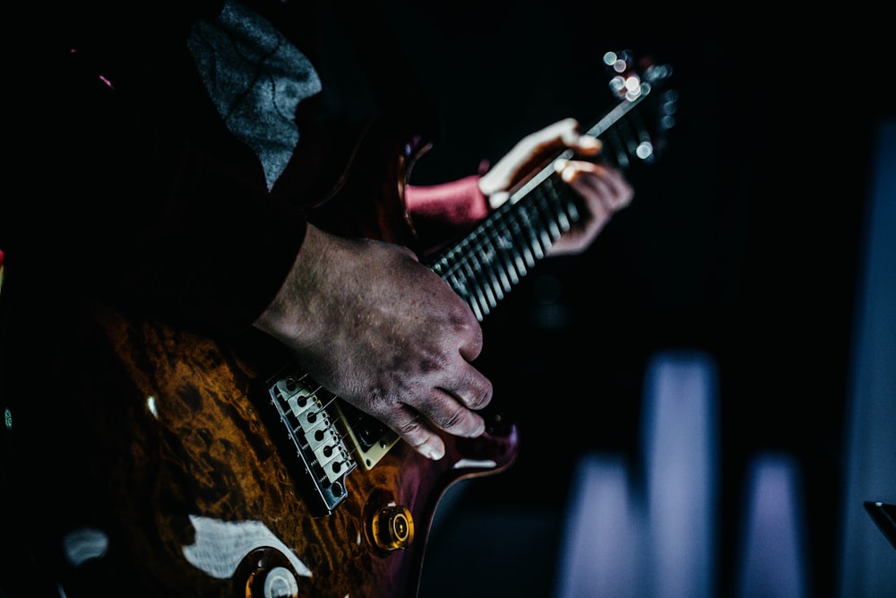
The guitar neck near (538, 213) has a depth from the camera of 608mm.
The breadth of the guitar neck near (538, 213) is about 56mm.
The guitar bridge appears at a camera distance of 379mm.
